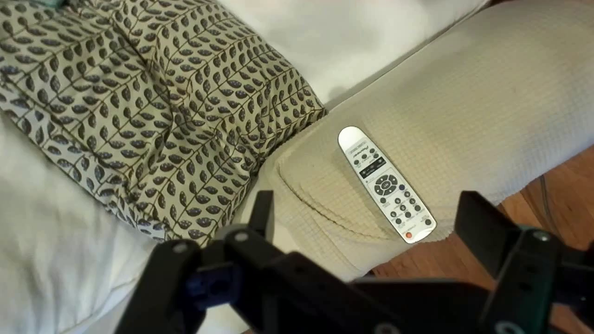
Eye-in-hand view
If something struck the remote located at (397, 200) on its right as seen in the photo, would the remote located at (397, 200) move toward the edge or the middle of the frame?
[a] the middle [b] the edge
[a]
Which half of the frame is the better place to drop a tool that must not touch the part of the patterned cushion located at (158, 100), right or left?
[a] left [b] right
[b]
